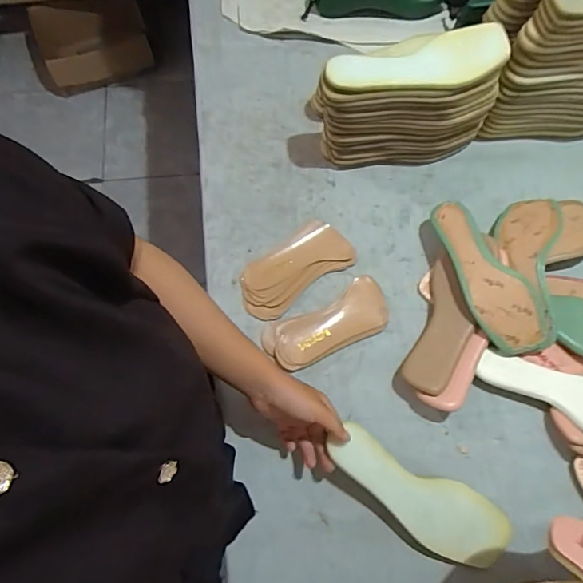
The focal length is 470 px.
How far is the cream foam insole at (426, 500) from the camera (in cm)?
54.2
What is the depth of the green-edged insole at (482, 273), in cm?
62.6
